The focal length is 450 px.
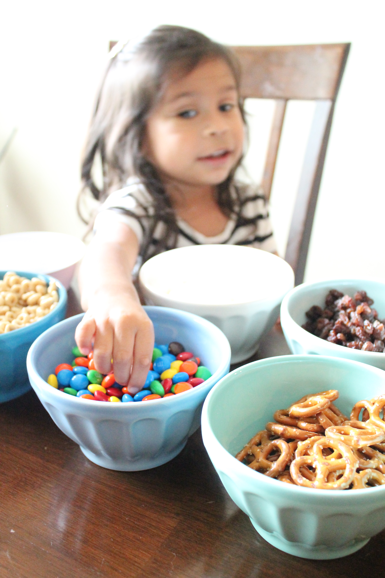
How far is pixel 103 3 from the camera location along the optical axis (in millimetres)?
844

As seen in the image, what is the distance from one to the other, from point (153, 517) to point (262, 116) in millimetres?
835

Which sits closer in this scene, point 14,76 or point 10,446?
point 10,446

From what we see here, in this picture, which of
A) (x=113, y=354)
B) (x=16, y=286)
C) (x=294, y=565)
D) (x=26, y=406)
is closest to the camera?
(x=294, y=565)

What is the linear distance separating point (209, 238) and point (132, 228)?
0.21m

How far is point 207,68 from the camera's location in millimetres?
856

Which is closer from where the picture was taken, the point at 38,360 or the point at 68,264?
the point at 38,360

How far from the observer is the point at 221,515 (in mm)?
389

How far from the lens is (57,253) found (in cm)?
92

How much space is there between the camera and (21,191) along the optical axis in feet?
3.34

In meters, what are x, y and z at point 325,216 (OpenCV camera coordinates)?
(0.29, -0.16, 1.00)

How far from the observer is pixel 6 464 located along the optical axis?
448mm

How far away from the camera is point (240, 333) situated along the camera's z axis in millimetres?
571

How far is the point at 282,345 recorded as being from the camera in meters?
0.64

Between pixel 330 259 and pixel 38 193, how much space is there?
677mm

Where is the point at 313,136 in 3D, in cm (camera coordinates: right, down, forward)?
(26, -32, 95)

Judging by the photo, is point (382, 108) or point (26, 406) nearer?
point (26, 406)

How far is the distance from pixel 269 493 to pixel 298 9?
2.68 ft

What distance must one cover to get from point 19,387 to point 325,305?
41 cm

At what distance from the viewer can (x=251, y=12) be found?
0.82 meters

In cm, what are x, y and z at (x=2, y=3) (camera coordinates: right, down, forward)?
(-37, -55, 87)

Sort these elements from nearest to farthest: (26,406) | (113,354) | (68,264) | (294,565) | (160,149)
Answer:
(294,565)
(113,354)
(26,406)
(68,264)
(160,149)

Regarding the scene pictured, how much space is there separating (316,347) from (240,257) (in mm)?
298
